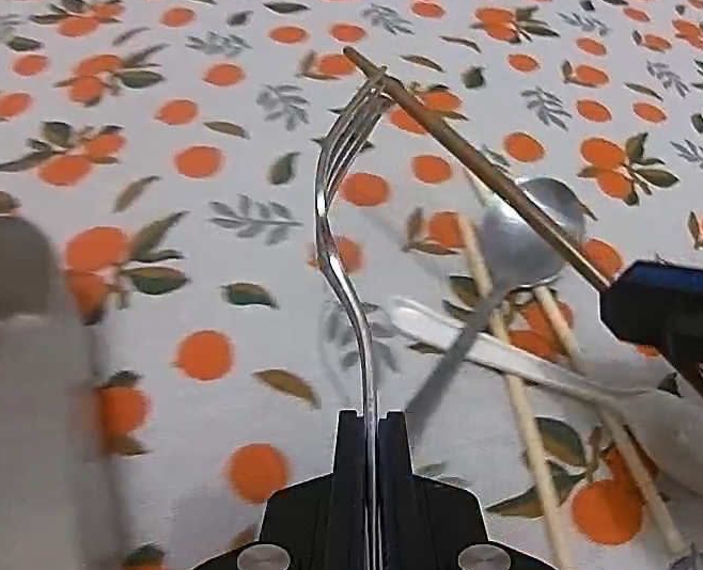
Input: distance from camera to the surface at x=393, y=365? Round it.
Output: 9 in
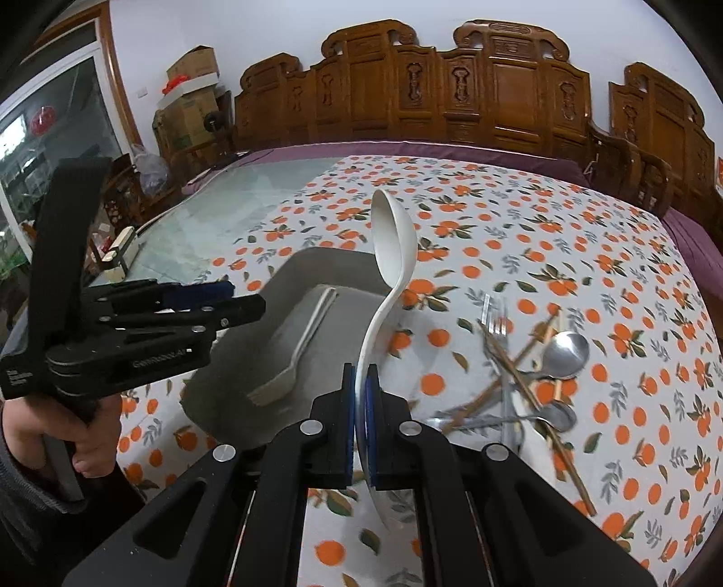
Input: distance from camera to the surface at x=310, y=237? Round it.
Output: 16 in
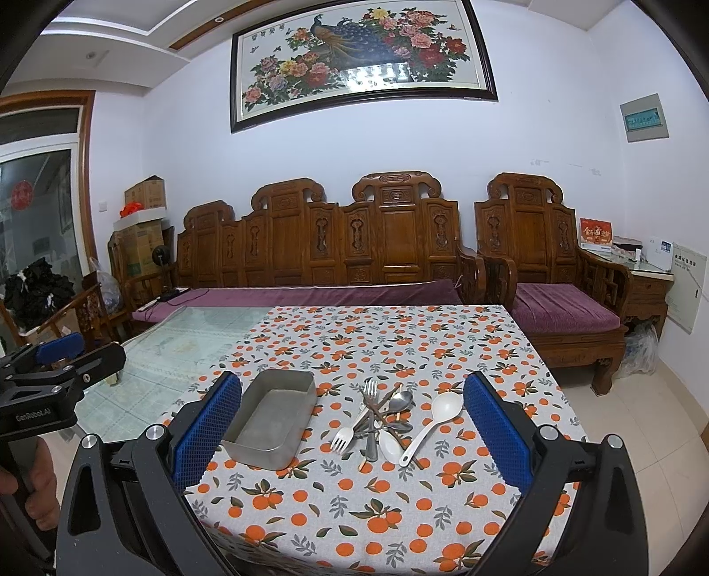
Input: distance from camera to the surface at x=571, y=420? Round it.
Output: 14 in
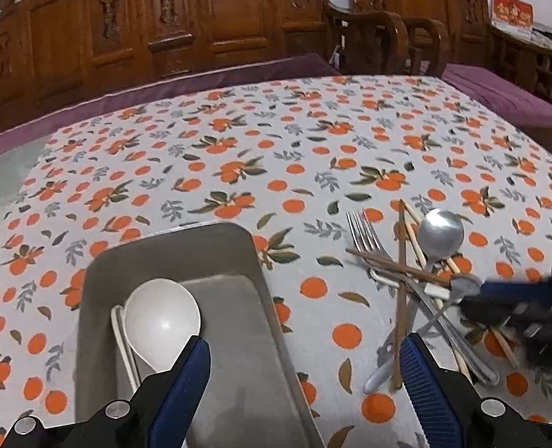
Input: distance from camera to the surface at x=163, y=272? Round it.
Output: 10 in
